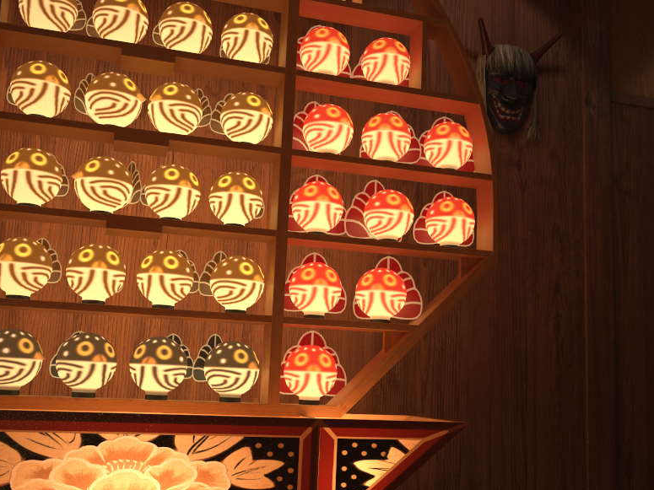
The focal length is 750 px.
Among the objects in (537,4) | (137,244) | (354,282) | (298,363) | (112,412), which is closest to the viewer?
(112,412)

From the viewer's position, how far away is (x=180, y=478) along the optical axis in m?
1.63

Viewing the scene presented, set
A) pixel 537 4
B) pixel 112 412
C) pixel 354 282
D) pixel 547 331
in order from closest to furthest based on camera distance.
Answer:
pixel 112 412, pixel 354 282, pixel 547 331, pixel 537 4

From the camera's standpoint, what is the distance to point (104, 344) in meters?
1.77

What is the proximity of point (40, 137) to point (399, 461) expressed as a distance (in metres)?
1.53

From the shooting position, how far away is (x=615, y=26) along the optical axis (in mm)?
3099

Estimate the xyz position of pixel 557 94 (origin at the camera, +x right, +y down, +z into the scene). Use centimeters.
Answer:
(92, -60, 297)

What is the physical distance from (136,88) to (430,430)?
3.69 feet

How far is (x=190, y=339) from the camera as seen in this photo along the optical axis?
2.42 meters

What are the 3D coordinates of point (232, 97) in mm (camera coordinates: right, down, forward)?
(-247, -385, 1967)

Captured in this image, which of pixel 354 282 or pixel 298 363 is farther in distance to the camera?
pixel 354 282

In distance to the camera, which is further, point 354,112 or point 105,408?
point 354,112

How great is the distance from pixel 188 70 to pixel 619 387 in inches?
78.0

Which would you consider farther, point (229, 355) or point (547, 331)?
point (547, 331)

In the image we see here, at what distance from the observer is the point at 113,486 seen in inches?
62.6

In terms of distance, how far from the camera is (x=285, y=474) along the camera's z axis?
1692 mm

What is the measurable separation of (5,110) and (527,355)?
1.98 metres

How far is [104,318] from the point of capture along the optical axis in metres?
2.36

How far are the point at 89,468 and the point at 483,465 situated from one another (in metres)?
1.52

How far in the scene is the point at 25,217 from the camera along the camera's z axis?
180 cm

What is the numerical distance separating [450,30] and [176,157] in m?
0.98

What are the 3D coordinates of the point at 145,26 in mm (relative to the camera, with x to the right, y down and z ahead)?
(-466, -562, 1946)

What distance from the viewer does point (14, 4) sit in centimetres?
245
